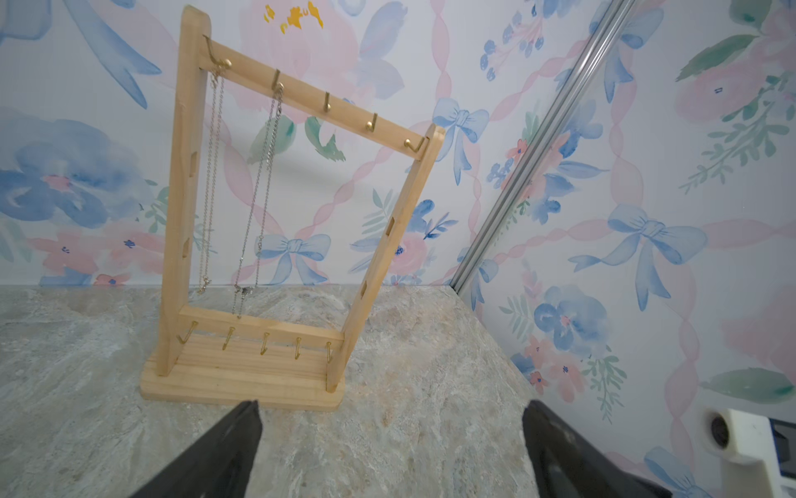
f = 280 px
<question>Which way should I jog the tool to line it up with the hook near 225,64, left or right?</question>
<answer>Looks like left.</answer>
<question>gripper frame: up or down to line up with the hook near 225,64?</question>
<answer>Move up.</answer>
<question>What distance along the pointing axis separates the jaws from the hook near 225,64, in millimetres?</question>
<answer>194 millimetres along the approach axis.</answer>
